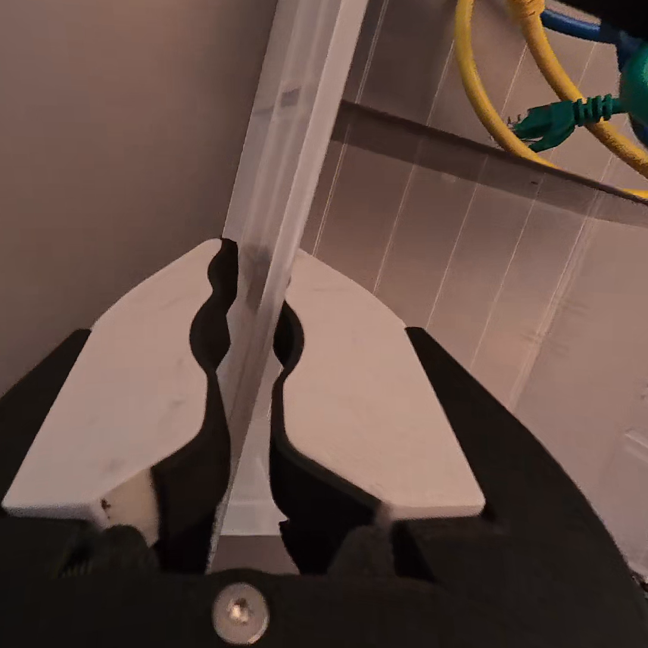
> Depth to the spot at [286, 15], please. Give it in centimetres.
13.9 cm.
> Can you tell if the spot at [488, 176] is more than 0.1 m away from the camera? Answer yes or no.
yes
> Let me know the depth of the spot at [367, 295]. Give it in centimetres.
10.6 cm or so.
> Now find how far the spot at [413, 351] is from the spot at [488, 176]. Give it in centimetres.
Around 14.7 cm, point to point.
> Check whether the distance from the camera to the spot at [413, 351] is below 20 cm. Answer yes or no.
yes
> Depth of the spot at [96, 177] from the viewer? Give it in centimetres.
16.6 cm, roughly.
